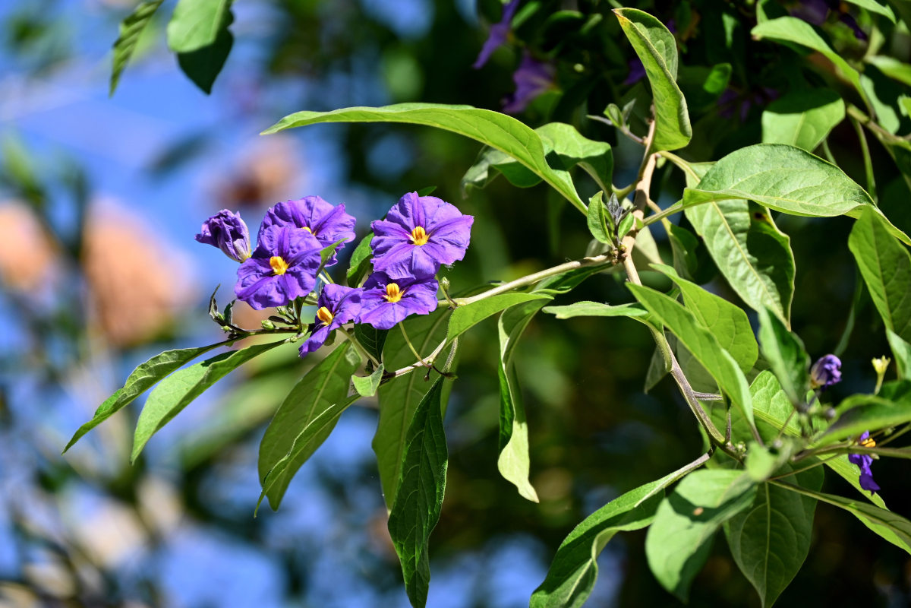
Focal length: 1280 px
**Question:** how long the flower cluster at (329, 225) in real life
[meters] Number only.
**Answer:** 0.061

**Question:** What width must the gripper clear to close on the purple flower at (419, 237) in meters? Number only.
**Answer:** 0.025

